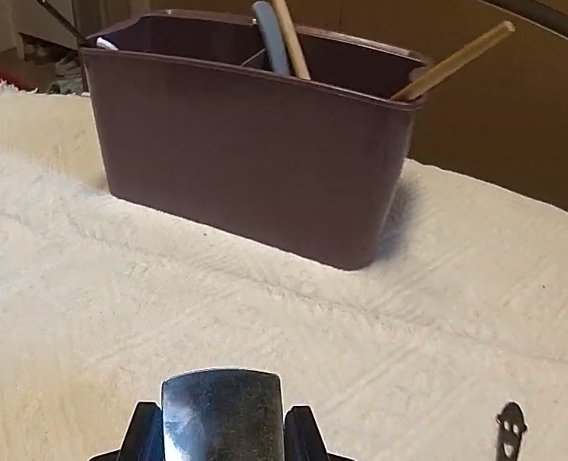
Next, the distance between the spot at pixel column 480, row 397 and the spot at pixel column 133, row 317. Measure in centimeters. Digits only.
18.1
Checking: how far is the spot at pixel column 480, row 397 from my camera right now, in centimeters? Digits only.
21.1
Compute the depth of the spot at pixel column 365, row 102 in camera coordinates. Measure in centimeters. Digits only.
20.3
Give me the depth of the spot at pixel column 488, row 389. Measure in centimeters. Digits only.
21.4
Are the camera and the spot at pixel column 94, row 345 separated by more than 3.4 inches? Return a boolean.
True
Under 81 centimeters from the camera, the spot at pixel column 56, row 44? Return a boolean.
False
